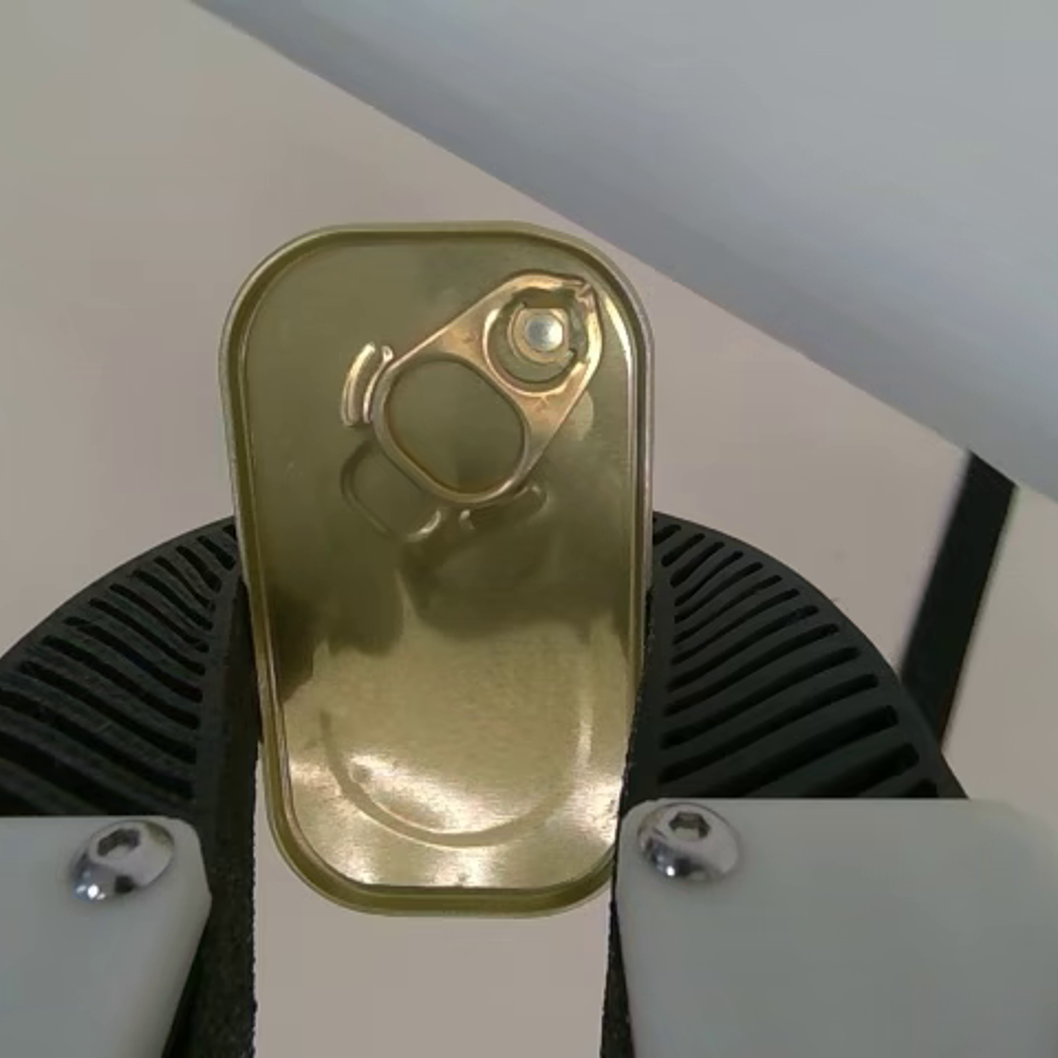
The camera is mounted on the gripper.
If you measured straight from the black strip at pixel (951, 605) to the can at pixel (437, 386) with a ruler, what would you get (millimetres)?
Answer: about 291 millimetres
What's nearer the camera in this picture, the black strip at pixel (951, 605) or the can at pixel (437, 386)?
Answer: the can
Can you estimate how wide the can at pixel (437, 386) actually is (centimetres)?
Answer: about 4.8 centimetres
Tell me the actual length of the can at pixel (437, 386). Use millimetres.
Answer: about 85 millimetres
